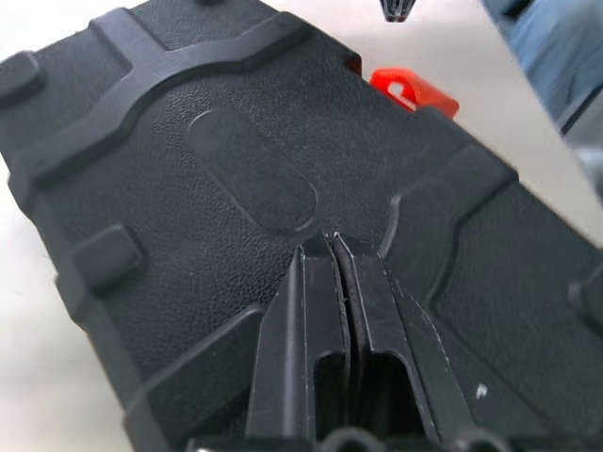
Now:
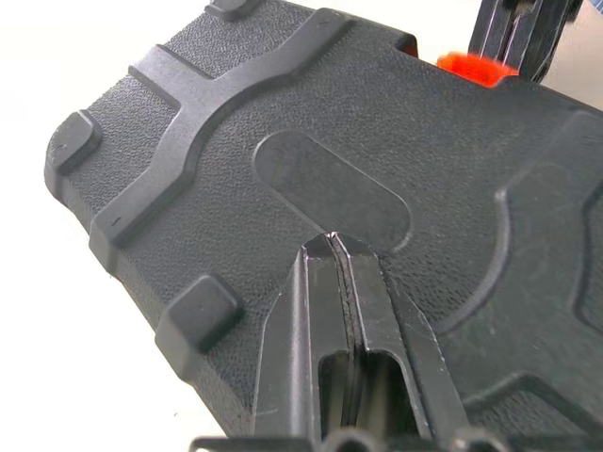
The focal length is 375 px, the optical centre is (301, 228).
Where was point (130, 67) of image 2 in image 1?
[91, 22]
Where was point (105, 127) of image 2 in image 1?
[51, 73]
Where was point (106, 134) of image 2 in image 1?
[51, 80]
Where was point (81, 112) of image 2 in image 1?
[30, 54]
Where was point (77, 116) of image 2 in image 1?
[25, 57]
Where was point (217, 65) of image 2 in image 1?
[177, 40]
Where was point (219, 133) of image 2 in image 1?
[162, 100]
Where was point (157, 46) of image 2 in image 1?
[123, 9]
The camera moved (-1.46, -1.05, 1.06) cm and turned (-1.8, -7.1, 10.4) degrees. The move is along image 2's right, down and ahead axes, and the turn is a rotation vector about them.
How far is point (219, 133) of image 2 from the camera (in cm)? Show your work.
Match in image 1: (162, 100)
Lens distortion: small
Without the rotation = (162, 100) rotated by (1.8, 7.1, -10.4) degrees = (191, 115)
Disparity in x = 191 - 219 = -28 px
Pixels from centre = 191 - 301 = -110 px
Depth = (focal length · move right - pixels from centre · move ahead) / disparity = (375 · (-1.46) - (-110) · 1.06) / (-28) = (-547.5 - (-116.6)) / (-28) = -430.9 / (-28) = 15.4 cm
